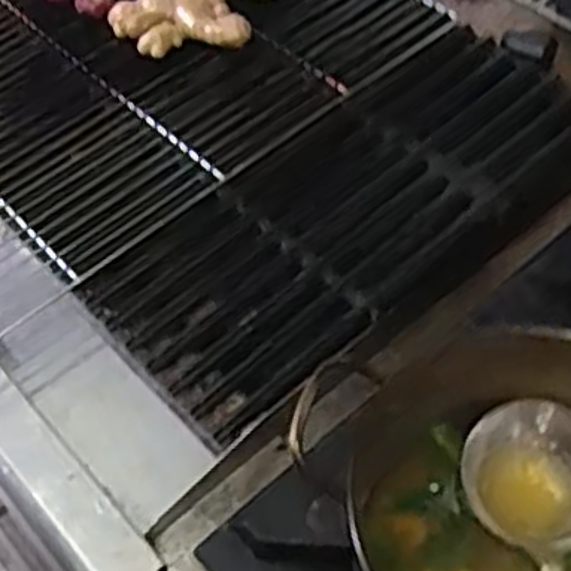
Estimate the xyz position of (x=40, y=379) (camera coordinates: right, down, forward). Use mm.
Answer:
(-198, 76, 742)

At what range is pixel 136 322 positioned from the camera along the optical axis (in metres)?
0.713

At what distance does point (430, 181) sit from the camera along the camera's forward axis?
774 millimetres

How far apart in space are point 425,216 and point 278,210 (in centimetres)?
12.2

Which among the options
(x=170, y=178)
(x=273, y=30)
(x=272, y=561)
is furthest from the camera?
(x=273, y=30)

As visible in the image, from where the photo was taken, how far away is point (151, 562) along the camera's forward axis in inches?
24.54

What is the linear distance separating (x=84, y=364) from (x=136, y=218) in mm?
127

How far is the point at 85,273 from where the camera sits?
0.733 meters

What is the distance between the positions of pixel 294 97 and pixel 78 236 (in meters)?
0.240

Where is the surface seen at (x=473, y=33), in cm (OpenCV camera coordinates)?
(18.2, -24.4, 88.1)

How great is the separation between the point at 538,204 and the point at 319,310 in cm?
22.9

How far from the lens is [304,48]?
2.864 ft

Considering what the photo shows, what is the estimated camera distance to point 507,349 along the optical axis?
1.855ft

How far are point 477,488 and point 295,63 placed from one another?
0.440 meters

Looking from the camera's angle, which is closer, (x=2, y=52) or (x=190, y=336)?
(x=190, y=336)

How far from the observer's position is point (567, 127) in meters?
0.803

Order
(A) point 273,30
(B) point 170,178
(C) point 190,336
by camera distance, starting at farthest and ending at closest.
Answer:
(A) point 273,30 > (B) point 170,178 > (C) point 190,336

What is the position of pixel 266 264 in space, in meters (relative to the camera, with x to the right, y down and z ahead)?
(-0.016, -0.017, 0.734)

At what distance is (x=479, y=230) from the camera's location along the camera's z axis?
758mm

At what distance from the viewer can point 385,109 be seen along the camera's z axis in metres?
0.831

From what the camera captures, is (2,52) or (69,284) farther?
(2,52)

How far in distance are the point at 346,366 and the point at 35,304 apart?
0.830ft

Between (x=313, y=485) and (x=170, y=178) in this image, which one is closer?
(x=313, y=485)
